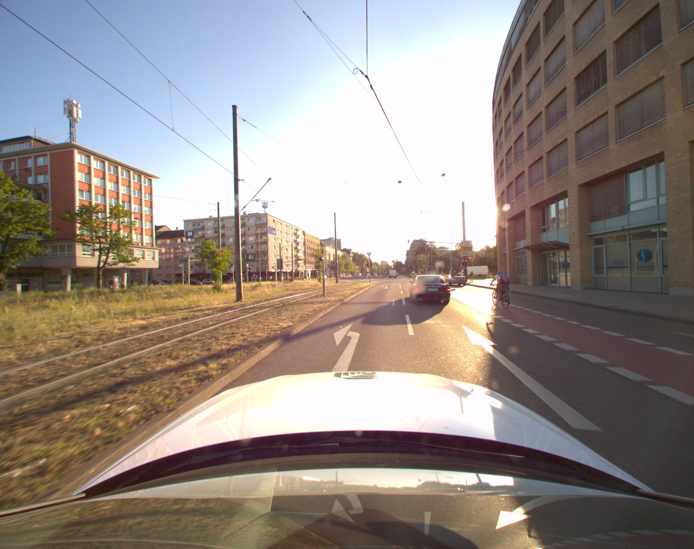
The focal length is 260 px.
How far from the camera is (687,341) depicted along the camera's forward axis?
5587 millimetres

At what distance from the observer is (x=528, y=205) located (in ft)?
75.4

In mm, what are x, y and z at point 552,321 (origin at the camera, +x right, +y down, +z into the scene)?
(6137, 1450, 7937)

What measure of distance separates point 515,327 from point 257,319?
7.70m

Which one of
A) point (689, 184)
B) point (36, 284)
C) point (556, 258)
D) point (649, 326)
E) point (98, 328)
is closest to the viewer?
point (649, 326)

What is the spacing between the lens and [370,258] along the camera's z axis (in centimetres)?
4012

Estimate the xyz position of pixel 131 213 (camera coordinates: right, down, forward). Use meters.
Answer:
(-35.77, -9.46, 42.08)

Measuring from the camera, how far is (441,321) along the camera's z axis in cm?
815

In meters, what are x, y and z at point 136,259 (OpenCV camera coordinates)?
(-34.69, -2.13, 41.91)

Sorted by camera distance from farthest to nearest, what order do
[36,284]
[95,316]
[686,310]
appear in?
[36,284] → [95,316] → [686,310]

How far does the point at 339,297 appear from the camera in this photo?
1559cm

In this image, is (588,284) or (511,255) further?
(511,255)

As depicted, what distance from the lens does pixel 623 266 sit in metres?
15.0

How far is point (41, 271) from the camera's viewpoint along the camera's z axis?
40.9 m

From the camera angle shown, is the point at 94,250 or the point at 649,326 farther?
the point at 94,250

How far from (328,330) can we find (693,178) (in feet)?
56.7

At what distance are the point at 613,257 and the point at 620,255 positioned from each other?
0.51m

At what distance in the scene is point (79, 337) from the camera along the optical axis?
6.85 meters

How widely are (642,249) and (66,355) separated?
23.3 meters

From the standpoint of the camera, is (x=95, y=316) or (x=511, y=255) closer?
(x=95, y=316)

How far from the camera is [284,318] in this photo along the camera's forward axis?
8.42 metres

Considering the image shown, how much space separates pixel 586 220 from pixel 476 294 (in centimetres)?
846

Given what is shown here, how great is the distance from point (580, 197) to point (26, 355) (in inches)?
997
